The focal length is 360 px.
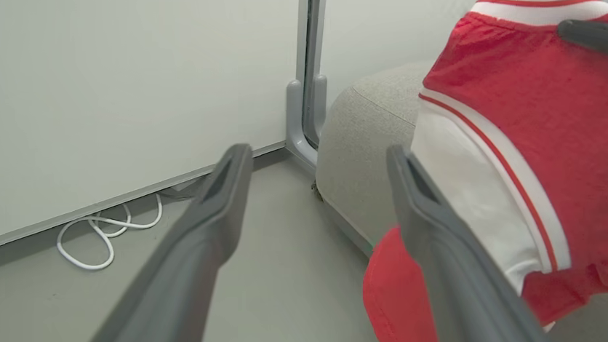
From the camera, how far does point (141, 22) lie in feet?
1.887

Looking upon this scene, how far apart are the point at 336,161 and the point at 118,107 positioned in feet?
1.285

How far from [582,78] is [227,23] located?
61.3cm

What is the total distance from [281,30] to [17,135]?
0.493m

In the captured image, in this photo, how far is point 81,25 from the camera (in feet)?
1.744

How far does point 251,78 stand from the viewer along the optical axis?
750 mm

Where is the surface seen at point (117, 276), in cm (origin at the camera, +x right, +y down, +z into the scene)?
(-32.7, 18.5, 66.9)

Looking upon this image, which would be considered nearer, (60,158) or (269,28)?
(60,158)

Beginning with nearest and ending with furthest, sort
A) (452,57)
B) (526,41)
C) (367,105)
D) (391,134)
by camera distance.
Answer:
(526,41) → (452,57) → (391,134) → (367,105)

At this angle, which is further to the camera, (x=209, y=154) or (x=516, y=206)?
(x=209, y=154)

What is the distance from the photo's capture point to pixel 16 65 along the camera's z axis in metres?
0.515

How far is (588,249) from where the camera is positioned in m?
0.189

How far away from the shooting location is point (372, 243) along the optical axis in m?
0.582

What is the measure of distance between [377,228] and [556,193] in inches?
14.81

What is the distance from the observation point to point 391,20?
2.909 ft

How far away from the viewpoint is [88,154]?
64.4cm

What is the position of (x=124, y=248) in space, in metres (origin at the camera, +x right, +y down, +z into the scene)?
(-0.340, 0.146, 0.719)

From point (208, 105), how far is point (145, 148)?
5.64 inches

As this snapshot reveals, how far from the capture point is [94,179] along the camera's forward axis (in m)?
0.676

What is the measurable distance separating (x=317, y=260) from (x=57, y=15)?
0.588 metres

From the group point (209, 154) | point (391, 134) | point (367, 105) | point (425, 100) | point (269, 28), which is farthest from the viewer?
point (209, 154)

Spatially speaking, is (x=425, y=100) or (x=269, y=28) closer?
(x=425, y=100)

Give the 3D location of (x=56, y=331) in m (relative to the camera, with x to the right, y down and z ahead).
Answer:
(-0.378, 0.245, 0.586)
